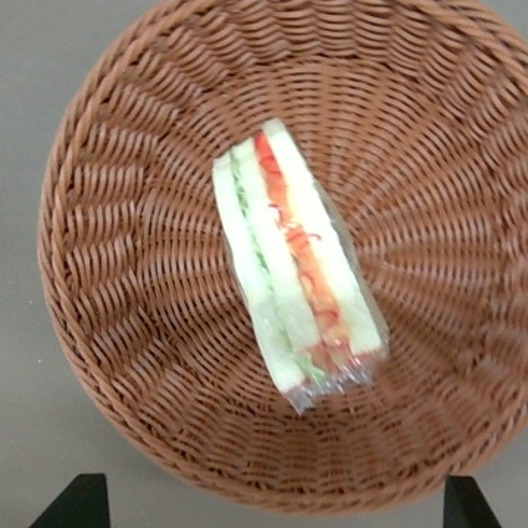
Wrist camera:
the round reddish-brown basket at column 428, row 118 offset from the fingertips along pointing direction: 18 centimeters
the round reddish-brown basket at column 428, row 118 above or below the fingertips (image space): above
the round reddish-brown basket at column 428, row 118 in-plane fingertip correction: right by 7 centimeters, up by 13 centimeters
